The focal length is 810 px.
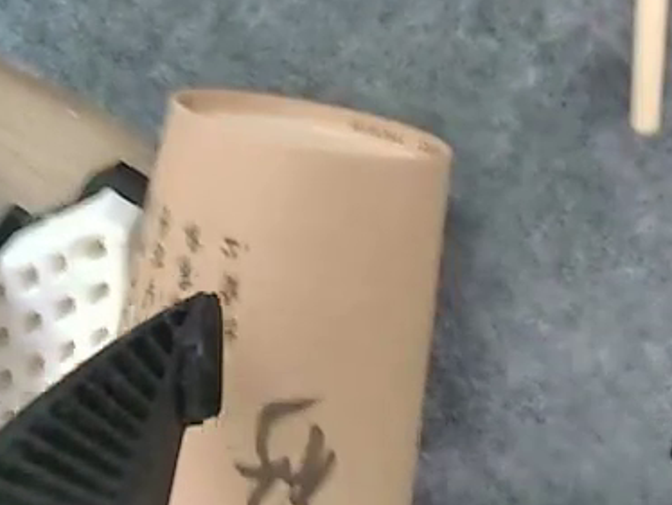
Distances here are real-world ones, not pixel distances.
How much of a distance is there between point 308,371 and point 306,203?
0.028 meters

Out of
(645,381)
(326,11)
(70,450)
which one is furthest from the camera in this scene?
(645,381)

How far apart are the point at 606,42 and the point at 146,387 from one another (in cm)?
11.8

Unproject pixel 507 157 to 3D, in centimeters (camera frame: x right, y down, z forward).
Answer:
(3.8, -2.1, 17.9)

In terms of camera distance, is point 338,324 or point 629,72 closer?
point 338,324

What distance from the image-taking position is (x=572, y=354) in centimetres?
20.0

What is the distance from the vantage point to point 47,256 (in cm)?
17.2

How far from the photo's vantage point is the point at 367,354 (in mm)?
139

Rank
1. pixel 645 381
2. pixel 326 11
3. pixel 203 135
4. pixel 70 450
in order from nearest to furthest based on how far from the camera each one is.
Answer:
pixel 70 450, pixel 203 135, pixel 326 11, pixel 645 381

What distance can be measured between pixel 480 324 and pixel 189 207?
90 millimetres

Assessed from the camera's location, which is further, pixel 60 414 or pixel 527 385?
pixel 527 385

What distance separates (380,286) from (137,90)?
0.244 ft

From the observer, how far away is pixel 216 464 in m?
0.136

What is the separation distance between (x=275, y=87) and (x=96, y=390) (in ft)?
0.291

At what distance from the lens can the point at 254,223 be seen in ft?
0.424

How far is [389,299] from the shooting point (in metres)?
0.140

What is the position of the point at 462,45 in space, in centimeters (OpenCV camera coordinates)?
(2.7, -4.3, 16.8)

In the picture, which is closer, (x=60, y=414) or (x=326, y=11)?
(x=60, y=414)

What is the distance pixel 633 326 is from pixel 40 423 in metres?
0.144

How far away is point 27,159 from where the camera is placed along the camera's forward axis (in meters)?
0.185

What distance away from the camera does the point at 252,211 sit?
0.129 m

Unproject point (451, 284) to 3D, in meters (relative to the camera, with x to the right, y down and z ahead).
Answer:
(0.027, 0.007, 0.193)

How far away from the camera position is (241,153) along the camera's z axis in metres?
0.128
